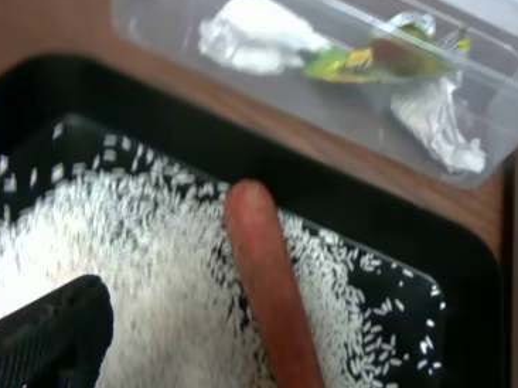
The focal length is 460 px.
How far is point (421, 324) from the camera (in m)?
0.25
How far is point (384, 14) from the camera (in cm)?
39.0
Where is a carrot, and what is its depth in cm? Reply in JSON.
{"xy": [252, 213], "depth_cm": 22.8}
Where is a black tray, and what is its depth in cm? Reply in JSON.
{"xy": [60, 89], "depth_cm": 25.5}
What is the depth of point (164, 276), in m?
0.22
